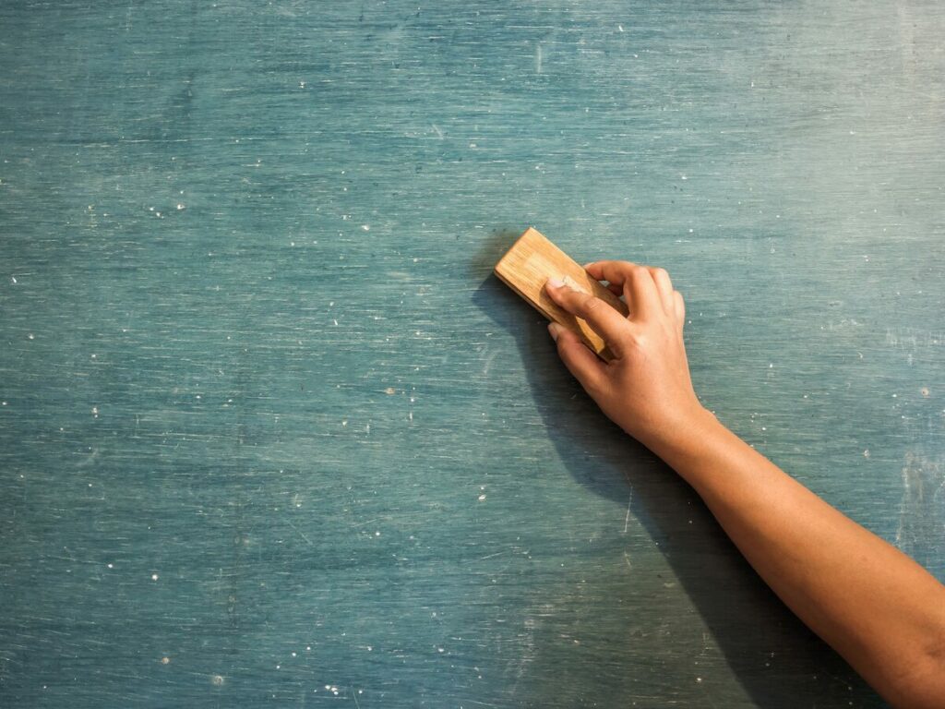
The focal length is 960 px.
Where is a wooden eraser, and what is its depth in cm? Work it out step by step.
Location: (548, 266)
Endpoints: (512, 246), (613, 355)
Size in pixels = sqrt((613 - 512)**2 + (355 - 246)**2) = 149 px
Physical size ~ 11.7 cm
Distance from the camera = focal length * physical size / size in pixels = 960 * 11.7 / 149 = 75.4 cm
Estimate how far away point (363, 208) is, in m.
0.78
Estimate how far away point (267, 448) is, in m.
0.75
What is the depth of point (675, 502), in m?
0.75
